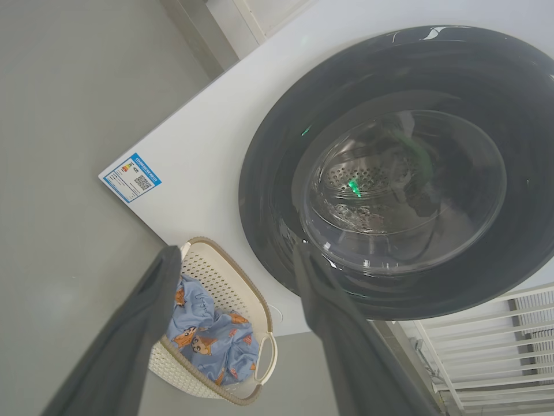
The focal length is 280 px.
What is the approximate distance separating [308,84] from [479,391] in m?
2.51

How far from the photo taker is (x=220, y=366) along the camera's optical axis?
0.52 meters

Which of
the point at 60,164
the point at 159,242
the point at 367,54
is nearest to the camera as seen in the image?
the point at 367,54

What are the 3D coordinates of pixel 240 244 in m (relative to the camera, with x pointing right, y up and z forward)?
(-0.073, -0.072, 0.560)

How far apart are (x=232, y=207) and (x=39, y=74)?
459mm

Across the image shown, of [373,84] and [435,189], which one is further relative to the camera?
[435,189]

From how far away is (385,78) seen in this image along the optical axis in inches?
13.40

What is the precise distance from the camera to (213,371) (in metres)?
0.51

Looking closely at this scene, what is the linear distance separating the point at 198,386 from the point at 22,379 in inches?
9.60

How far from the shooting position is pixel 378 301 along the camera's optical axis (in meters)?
0.55

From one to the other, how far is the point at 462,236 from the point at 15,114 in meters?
0.78

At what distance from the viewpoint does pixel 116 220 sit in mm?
529

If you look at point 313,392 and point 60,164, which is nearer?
point 60,164

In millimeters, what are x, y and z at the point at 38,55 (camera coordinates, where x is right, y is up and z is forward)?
(-473, 305, 504)

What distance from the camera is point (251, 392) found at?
0.51 metres

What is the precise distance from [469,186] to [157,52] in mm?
908

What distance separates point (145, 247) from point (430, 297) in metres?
0.54

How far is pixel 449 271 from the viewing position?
515mm

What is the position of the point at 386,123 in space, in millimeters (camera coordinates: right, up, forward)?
(150, 116, 411)

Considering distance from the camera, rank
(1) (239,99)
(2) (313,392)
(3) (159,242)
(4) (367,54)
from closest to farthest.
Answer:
(4) (367,54), (1) (239,99), (3) (159,242), (2) (313,392)

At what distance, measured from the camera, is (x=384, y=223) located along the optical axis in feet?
1.80

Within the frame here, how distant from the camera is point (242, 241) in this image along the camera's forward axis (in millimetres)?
556

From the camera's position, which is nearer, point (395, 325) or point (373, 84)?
point (373, 84)
